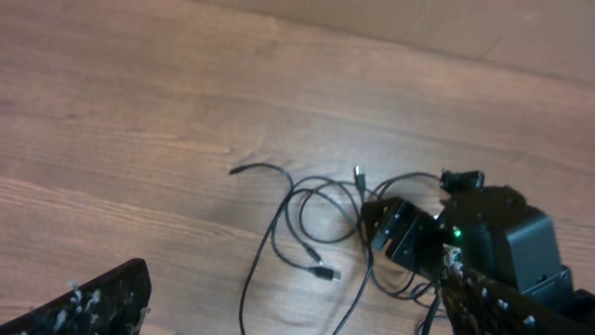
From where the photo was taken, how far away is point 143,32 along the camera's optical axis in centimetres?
53.0

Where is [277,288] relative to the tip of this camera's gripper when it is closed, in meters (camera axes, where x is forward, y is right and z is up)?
(0.362, -0.031, -0.148)

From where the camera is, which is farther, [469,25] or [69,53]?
[69,53]

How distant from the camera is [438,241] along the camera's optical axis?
317 millimetres

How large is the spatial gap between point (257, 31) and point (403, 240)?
432mm

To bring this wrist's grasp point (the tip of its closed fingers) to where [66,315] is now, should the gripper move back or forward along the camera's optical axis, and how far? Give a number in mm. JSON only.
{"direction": "back", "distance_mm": 33}

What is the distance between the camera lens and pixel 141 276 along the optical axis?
92 mm

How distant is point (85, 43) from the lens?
52.0 centimetres

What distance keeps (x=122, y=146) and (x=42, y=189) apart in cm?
13.4

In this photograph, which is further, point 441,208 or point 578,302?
point 441,208

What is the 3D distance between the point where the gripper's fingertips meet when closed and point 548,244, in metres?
0.211

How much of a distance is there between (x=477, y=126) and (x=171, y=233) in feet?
1.782

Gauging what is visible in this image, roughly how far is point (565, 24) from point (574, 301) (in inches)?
16.53

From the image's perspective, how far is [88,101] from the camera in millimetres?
499

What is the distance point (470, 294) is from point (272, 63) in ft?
1.672

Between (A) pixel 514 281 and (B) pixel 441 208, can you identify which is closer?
(A) pixel 514 281

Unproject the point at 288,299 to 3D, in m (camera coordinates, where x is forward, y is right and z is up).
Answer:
(0.455, -0.015, -0.198)

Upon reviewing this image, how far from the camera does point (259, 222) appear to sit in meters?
0.475

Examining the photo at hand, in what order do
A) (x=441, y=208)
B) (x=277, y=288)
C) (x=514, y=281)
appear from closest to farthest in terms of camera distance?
1. (x=514, y=281)
2. (x=277, y=288)
3. (x=441, y=208)

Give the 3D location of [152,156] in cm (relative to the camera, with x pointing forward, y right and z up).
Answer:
(48.7, -23.6, 1.8)

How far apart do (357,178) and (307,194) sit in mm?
87

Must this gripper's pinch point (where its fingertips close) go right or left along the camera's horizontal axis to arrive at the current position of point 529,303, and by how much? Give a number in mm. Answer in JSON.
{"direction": "right", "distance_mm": 52}

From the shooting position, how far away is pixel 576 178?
0.518 m

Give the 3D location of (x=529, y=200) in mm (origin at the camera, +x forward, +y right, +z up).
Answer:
(506, 390, -55)

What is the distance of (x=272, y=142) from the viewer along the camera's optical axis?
0.503m

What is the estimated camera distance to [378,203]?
15.38 inches

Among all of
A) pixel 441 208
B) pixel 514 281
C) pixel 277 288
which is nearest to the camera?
pixel 514 281
